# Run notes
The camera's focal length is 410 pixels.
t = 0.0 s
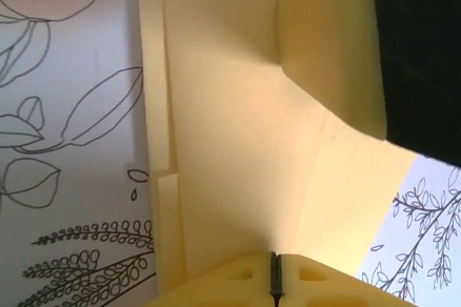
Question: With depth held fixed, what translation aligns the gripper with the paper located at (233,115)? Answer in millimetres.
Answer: 10mm to the left / 33mm up.

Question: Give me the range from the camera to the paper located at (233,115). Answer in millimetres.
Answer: ~94mm.

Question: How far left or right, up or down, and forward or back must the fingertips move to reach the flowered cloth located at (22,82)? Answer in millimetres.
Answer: 45mm to the left / 47mm up / 2mm back.

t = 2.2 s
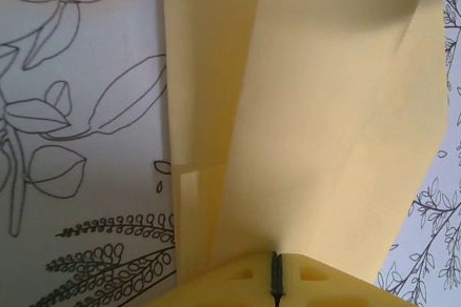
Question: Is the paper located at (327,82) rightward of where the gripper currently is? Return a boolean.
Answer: True

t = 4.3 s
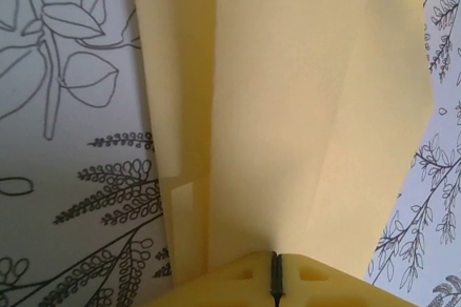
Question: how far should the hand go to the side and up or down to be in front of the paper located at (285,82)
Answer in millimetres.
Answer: 2mm to the right / 40mm up.

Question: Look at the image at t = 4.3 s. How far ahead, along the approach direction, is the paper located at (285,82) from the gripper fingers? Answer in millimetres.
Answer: ~18mm.

